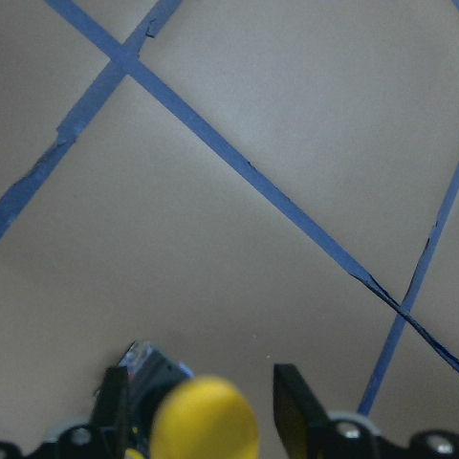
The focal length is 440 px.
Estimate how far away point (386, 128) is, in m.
0.300
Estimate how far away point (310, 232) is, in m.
0.266
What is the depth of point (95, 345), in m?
0.207
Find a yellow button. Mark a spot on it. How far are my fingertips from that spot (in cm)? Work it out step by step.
Where the fingertips would meet: at (200, 389), depth ≈ 16.0 cm
Yellow button: at (205, 420), depth ≈ 15.0 cm
Ahead = object depth - fingertip depth = 15.0 - 16.0 = -1.0 cm
Right of the fingertips ≈ 0.1 cm
Down from the fingertips ≈ 0.7 cm
Distance = √(ahead² + right² + down²) = √((-1.0)² + 0.1² + 0.7²) = 1.2 cm
